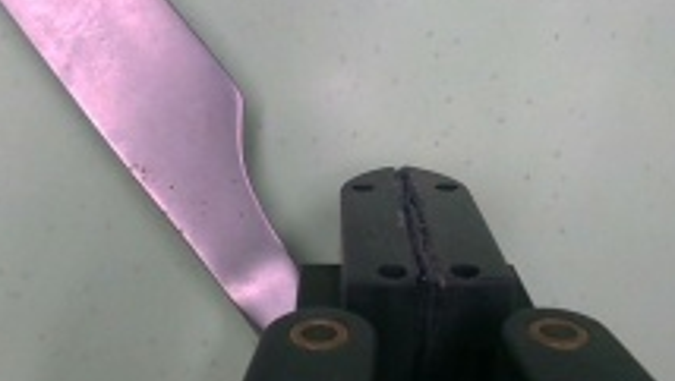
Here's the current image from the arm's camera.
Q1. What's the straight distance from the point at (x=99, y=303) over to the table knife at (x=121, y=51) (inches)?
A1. 1.6 inches.

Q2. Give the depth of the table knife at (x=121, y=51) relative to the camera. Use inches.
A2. 4.5 inches.

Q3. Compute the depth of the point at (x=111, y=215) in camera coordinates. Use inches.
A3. 4.4 inches.

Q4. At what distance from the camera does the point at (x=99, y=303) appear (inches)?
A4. 4.3 inches.

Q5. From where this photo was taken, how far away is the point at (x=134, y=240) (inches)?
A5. 4.3 inches.

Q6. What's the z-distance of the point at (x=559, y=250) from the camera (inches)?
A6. 4.4 inches.

